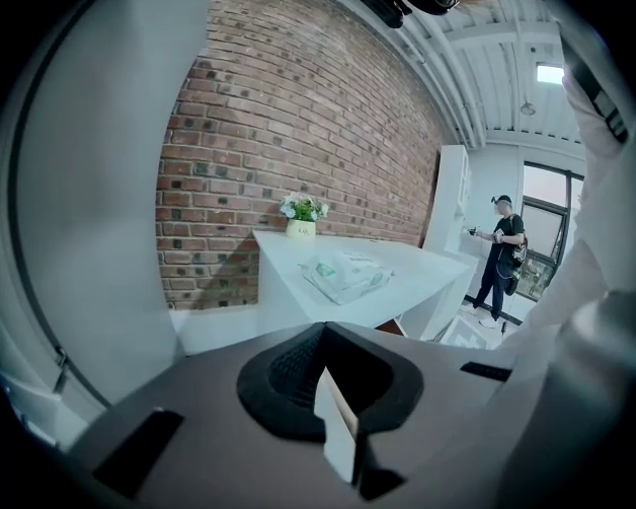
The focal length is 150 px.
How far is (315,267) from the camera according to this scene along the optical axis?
256 mm

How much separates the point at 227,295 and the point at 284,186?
22.27 inches

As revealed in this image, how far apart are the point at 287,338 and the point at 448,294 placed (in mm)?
1201

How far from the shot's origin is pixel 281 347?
74mm

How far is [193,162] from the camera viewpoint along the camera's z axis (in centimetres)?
41.6

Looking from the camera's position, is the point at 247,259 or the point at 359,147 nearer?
the point at 247,259

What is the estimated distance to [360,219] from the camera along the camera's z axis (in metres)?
0.94

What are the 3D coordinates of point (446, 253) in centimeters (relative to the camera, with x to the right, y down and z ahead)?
(128.4, 0.0, 127.6)

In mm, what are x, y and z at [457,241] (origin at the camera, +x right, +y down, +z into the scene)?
(1880, -164, 1646)

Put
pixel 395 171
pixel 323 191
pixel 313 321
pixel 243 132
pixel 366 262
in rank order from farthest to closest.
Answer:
pixel 395 171, pixel 323 191, pixel 243 132, pixel 366 262, pixel 313 321

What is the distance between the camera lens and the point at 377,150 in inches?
32.36

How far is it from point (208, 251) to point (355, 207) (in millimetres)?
804

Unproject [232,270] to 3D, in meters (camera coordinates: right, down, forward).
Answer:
(-0.380, 0.071, 0.630)

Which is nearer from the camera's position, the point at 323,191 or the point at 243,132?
the point at 243,132

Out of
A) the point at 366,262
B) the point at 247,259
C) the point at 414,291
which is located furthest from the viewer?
the point at 247,259

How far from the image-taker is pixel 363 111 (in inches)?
26.52

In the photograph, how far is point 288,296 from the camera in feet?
0.82

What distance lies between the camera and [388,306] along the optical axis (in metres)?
0.23

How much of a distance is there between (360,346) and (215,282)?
2.341ft

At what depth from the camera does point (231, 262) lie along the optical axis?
616 millimetres

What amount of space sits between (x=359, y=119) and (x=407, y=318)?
1.21m

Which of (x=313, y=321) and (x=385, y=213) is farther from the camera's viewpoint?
(x=385, y=213)

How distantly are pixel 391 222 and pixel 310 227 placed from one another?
0.81 metres
